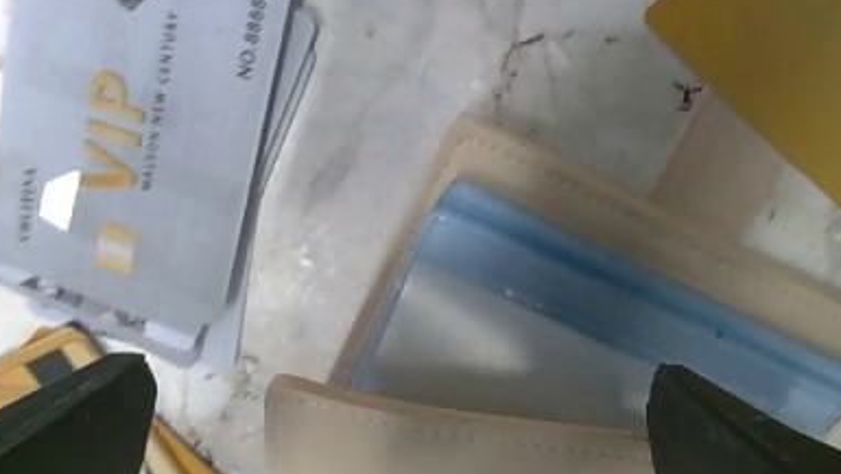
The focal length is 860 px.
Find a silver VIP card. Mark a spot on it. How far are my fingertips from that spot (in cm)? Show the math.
Where the fingertips would meet: pixel (390, 387), depth ≈ 14.9 cm
Silver VIP card: pixel (151, 5), depth ≈ 16.6 cm
Forward = object depth − fingertip depth = 16.6 − 14.9 = 1.7 cm
Right of the fingertips ≈ -4.7 cm
Down from the fingertips ≈ -7.2 cm
Straight-line distance = √(forward² + right² + down²) = √(1.7² + (-4.7)² + (-7.2)²) = 8.8 cm
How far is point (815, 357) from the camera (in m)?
0.173
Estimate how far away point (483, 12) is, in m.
0.163
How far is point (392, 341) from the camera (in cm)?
17.8
